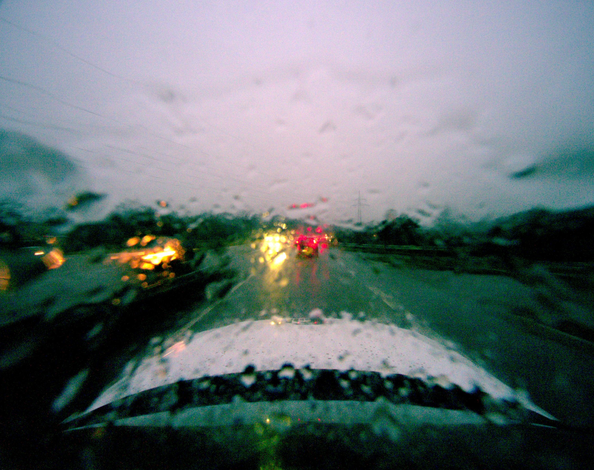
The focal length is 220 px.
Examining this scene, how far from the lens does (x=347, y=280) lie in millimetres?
7443

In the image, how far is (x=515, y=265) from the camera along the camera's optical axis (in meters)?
10.3

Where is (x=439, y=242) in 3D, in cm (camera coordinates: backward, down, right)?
(-2127, 80, 1327)

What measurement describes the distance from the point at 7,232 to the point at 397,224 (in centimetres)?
2849

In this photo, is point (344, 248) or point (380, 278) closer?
point (380, 278)

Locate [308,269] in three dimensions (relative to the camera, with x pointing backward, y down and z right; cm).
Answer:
(-1369, 217, 47)

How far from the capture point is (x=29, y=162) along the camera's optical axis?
2.73 m

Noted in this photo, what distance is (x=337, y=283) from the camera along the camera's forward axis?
6.86m

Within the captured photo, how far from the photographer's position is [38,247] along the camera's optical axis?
264 centimetres

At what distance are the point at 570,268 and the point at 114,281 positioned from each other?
1805 cm

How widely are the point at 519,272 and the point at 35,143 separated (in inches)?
566

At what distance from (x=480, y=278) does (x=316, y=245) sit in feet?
26.1

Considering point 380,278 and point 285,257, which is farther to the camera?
point 285,257

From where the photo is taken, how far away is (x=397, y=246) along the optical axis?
19.1 m

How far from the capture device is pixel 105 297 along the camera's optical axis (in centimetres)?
401

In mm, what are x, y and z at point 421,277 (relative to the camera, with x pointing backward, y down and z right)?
(-8246, 1593, 4456)

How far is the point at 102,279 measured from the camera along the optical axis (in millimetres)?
8036

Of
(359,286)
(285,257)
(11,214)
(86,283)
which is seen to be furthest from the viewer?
(285,257)

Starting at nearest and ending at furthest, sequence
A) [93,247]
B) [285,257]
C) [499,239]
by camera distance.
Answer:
[285,257] → [499,239] → [93,247]

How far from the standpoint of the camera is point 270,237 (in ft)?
156

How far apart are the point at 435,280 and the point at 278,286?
5.44 m

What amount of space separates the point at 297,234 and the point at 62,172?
37.6 feet

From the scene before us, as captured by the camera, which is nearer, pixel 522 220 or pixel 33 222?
pixel 33 222
